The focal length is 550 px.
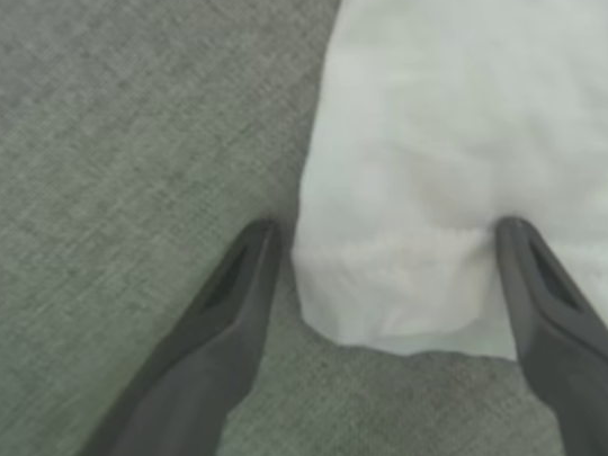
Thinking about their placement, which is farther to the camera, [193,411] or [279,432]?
[279,432]

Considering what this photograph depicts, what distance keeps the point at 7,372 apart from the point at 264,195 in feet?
0.18

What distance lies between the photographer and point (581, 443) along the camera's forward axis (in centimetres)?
6.9

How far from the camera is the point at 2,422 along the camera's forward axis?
101 millimetres

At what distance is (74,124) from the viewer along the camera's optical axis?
0.280ft

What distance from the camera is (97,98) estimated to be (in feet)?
0.28

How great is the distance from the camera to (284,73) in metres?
0.08

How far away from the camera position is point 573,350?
0.241 feet

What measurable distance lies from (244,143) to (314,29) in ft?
0.07

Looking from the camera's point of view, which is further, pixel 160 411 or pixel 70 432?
pixel 70 432

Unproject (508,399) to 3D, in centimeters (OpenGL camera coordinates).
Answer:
(3.8, -3.1, -9.9)

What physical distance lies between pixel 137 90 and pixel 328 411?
6.2 cm

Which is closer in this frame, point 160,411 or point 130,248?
point 160,411

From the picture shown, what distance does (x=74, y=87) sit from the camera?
84 mm

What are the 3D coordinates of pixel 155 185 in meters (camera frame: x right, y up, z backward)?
(-0.023, 0.007, -0.087)

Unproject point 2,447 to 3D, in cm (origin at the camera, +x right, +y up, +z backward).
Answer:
(-5.2, -3.8, -10.3)

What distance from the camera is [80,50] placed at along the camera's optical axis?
0.08 metres

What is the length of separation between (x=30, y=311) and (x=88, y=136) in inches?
1.22

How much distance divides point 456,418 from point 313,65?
0.221 feet

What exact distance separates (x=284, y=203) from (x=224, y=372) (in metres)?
0.03

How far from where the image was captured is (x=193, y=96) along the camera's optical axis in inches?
3.27
